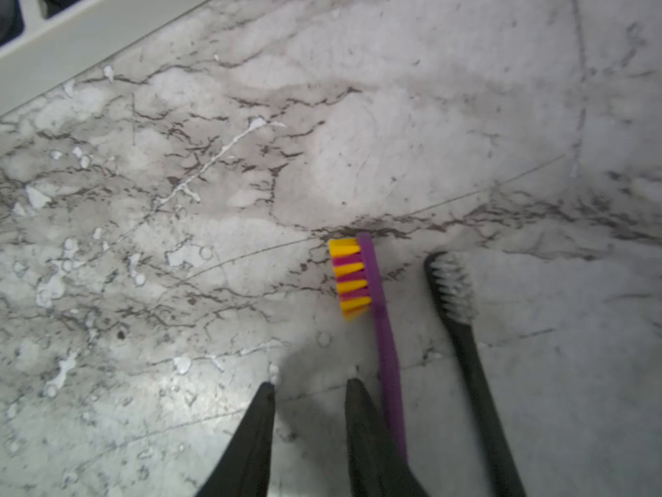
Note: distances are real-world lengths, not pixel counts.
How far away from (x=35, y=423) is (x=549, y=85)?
225 millimetres

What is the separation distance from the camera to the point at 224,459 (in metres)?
0.06

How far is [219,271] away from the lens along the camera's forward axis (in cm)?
10.2

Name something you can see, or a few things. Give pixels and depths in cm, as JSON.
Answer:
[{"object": "purple toothbrush", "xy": [381, 310], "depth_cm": 9.4}, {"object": "black toothbrush", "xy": [467, 343], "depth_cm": 9.5}]

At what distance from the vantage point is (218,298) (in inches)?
4.01

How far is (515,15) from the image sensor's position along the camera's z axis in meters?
0.10

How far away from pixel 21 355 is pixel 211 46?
0.459 ft

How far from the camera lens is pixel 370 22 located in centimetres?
10.3

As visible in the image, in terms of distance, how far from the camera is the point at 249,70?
0.10m

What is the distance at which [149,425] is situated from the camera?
10.1 cm

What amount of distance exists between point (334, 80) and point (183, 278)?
90 millimetres

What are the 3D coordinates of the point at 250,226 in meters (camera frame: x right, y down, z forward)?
(-0.031, -0.008, 0.102)

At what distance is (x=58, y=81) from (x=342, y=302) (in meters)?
0.14

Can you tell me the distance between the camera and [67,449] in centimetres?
10.2

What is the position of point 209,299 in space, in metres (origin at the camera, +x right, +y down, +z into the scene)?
(-0.046, 0.018, 0.102)
